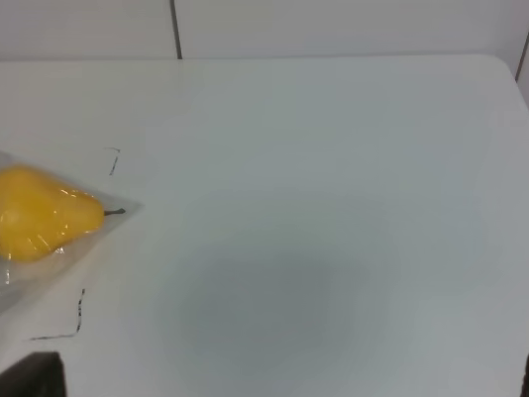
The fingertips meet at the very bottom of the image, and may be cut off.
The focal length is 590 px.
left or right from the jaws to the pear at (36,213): Left
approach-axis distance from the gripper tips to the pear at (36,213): 34 centimeters
